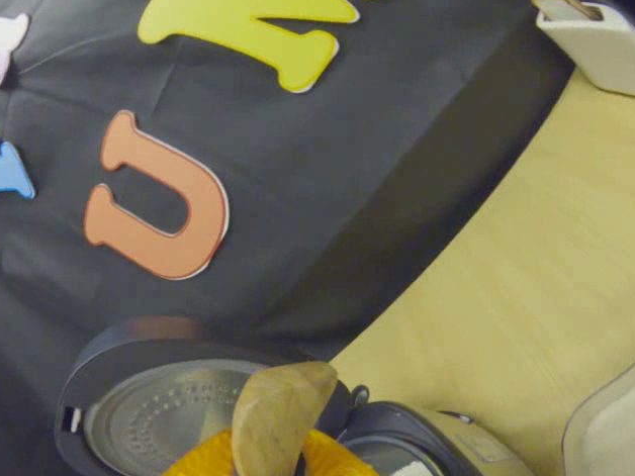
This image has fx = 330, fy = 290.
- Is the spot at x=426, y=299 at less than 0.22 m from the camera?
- No
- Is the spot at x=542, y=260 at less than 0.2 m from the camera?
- No
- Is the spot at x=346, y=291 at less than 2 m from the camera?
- Yes
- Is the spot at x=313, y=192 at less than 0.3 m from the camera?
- No
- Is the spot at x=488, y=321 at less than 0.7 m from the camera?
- Yes
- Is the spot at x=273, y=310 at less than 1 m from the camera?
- Yes
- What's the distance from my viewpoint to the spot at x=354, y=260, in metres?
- Somewhere near 0.626 m.
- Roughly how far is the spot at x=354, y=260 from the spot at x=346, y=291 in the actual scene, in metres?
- I get 0.086 m.
